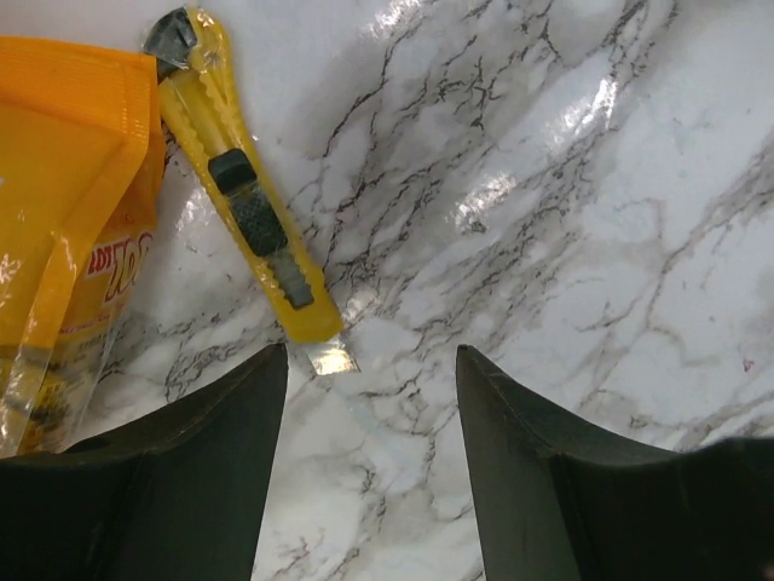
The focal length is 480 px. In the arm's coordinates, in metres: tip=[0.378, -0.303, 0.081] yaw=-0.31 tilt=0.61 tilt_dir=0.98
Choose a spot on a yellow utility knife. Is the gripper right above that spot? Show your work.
Yellow utility knife: at (242, 206)
Spot straight below the gripper: (349, 299)
Error right in the picture ≈ -0.040 m
Error up in the picture ≈ 0.043 m
Picture right, in the arm's axes = (cos(yaw), sin(yaw)) = (cos(-0.31), sin(-0.31)) = (0.952, -0.305)
Picture up, in the arm's axes = (-sin(yaw), cos(yaw)) = (0.305, 0.952)
Move = error right * picture right + error up * picture up = -0.040 * (0.952, -0.305) + 0.043 * (0.305, 0.952) = (-0.025, 0.053) m
Target = tip + move = (0.378, -0.303) + (-0.025, 0.053) = (0.353, -0.250) m
Distance to move = sqrt((-0.025)^2 + 0.053^2) = 0.059 m
Lined up (within 0.02 m)? 0.059 >= 0.02, so no
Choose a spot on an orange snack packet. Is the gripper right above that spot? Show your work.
Orange snack packet: at (61, 182)
Spot straight below the gripper: (349, 299)
Error right in the picture ≈ -0.079 m
Error up in the picture ≈ 0.054 m
Picture right, in the arm's axes = (cos(yaw), sin(yaw)) = (cos(-0.31), sin(-0.31)) = (0.952, -0.305)
Picture up, in the arm's axes = (-sin(yaw), cos(yaw)) = (0.305, 0.952)
Move = error right * picture right + error up * picture up = -0.079 * (0.952, -0.305) + 0.054 * (0.305, 0.952) = (-0.059, 0.076) m
Target = tip + move = (0.378, -0.303) + (-0.059, 0.076) = (0.319, -0.227) m
Distance to move = sqrt((-0.059)^2 + 0.076^2) = 0.096 m
Lined up (within 0.02 m)? 0.096 >= 0.02, so no
